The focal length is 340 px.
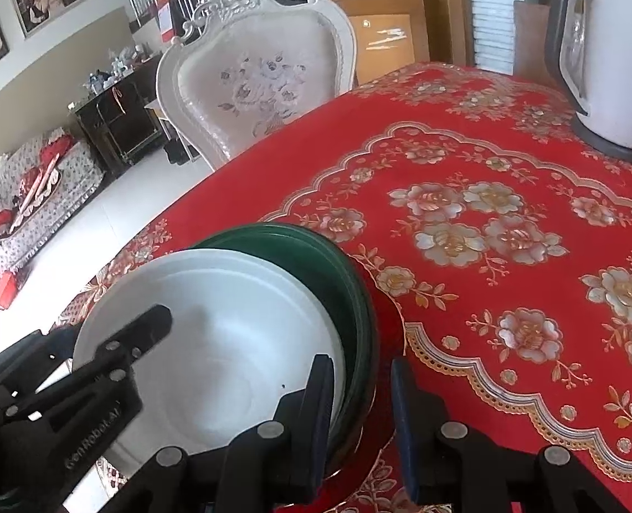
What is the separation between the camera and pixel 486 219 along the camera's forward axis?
278 mm

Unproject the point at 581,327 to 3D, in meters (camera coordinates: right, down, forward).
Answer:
(0.187, 0.048, 0.185)

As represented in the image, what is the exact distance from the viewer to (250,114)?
0.765 m

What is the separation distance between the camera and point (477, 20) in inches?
30.42

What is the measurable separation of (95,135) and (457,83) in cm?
298.3

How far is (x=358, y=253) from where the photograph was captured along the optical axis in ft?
0.951

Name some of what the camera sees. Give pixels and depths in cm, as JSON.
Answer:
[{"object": "red floral tablecloth", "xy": [532, 234], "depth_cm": 25.2}]

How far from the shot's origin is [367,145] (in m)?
0.410

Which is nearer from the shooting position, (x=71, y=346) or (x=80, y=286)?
(x=71, y=346)

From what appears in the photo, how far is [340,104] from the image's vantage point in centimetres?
52.6

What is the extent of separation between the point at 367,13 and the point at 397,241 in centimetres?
103.8

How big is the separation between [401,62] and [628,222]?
975 mm

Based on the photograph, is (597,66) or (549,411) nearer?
(549,411)

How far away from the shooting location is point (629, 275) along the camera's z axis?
0.193m

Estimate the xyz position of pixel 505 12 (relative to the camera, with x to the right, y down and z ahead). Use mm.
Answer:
(508, -724, 684)

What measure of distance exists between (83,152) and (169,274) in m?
3.147

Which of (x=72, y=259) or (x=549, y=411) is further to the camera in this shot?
(x=72, y=259)

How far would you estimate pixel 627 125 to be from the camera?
0.853ft
